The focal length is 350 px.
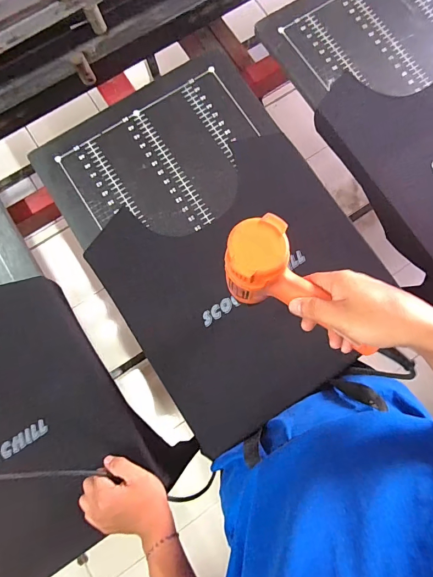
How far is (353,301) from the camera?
1.048 ft

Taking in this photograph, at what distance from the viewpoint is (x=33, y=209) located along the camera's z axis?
682mm

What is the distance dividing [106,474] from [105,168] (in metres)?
0.483

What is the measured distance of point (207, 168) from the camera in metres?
0.613

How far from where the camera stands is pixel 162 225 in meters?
0.605

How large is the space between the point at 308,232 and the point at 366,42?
40.2 cm

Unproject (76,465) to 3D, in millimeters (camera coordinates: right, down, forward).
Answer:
(-208, 263, 561)

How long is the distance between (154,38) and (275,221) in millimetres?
563

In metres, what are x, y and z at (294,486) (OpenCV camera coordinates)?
(0.074, 0.185, 0.340)

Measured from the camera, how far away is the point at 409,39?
63.1cm

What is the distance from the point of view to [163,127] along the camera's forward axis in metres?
0.625

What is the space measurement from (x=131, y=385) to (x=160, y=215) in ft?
2.912

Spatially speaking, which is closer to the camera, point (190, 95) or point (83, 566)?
point (190, 95)

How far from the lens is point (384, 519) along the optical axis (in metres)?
0.272

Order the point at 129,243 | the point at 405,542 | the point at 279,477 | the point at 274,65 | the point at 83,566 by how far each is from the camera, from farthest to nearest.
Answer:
the point at 83,566 > the point at 274,65 > the point at 129,243 > the point at 279,477 > the point at 405,542

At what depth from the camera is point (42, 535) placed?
2.306 ft

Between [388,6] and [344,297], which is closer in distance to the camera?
[344,297]

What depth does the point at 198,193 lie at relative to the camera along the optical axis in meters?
0.609

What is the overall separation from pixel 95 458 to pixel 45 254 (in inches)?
45.77

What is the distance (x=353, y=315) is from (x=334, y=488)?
15.3 cm

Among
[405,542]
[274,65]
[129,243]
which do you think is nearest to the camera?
[405,542]

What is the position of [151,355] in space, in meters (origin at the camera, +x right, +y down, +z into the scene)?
(-0.102, 0.107, 0.584)

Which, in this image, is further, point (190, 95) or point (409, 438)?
point (190, 95)
